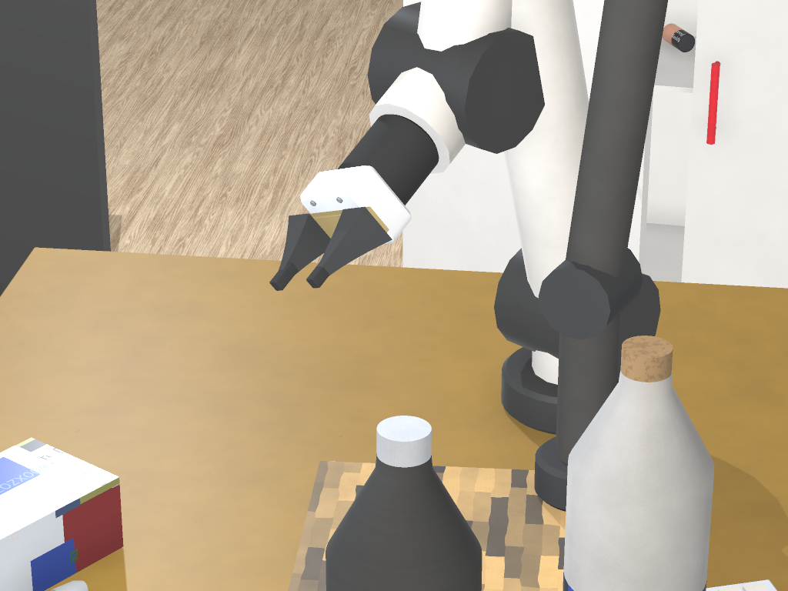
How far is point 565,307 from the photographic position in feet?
5.474

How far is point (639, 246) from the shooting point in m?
2.784

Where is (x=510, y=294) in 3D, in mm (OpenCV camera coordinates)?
(98, -1, 1852)

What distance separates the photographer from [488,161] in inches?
113.73

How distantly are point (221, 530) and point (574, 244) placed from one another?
1.155 feet

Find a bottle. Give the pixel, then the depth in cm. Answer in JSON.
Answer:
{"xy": [639, 485], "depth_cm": 129.1}

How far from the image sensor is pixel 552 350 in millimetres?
1837

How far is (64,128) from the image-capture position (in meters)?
3.493

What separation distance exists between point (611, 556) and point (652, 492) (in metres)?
0.051

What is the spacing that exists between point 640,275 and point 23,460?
1.619 ft

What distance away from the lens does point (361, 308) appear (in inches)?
81.76

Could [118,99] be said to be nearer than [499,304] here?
No

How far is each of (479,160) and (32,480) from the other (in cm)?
133.8

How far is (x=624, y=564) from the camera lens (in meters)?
1.311

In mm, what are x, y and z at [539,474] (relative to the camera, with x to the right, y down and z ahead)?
(115, 141, 1742)

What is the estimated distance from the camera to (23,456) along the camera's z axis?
5.539ft

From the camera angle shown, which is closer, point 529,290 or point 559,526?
point 559,526

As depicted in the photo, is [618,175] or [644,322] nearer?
[618,175]
